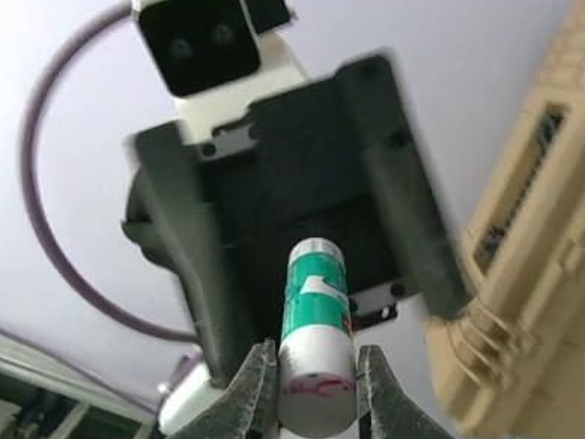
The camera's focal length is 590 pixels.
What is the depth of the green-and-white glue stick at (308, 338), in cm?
14.8
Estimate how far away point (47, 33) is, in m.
0.704
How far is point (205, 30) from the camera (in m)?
0.236
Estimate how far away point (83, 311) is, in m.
0.855
